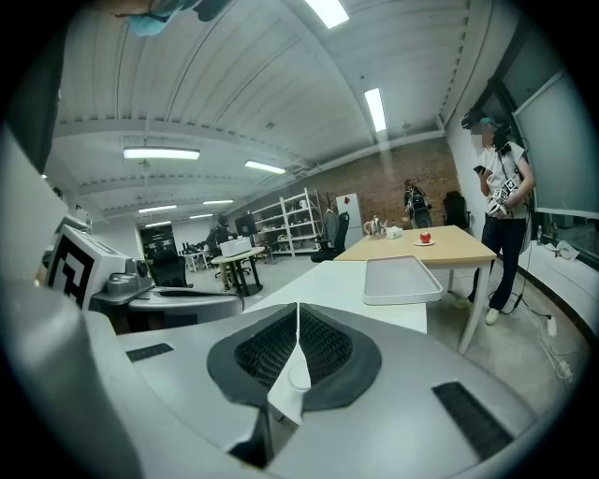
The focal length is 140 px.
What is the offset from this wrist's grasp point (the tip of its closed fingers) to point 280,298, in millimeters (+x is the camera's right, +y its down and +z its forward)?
(-75, 228, 481)

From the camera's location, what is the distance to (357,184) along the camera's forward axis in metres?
3.62

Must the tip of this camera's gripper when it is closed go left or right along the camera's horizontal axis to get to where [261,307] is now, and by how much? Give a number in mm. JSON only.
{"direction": "left", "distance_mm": 148}

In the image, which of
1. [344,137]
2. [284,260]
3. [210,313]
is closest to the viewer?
[210,313]

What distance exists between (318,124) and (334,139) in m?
0.82

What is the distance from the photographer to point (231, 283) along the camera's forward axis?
297.8 centimetres

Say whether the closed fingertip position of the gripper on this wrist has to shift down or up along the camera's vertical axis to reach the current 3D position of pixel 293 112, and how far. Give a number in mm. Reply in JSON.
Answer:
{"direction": "up", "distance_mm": 2051}

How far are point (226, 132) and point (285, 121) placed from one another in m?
1.04

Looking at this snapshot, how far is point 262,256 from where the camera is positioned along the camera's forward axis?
16.576ft

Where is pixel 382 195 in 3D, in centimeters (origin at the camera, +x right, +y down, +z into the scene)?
(217.7, -102.4, 330.4)

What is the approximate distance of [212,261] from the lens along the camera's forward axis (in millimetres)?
2143

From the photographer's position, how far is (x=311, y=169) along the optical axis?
3.96m

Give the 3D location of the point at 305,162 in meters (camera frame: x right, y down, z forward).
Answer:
(0.196, -2.120, 3.833)

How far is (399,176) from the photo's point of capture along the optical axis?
2.94 metres

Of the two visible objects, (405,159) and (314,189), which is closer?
(405,159)

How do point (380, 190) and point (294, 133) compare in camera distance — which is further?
point (380, 190)

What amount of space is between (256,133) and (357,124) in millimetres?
2043

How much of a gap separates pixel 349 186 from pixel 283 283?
310.8cm

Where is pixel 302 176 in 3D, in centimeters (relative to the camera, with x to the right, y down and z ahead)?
(12.7, -188.9, 432.8)

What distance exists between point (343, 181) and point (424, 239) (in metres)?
3.44

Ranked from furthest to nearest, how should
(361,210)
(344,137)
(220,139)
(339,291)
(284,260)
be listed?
(284,260) > (361,210) > (344,137) > (220,139) > (339,291)

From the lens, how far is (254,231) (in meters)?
4.41

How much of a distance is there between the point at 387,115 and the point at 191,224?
736.9cm

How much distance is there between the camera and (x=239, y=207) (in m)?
5.73

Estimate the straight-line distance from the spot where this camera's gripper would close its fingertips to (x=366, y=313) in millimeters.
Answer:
389

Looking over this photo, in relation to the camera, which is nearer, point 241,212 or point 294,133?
point 294,133

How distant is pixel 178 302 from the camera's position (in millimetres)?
92
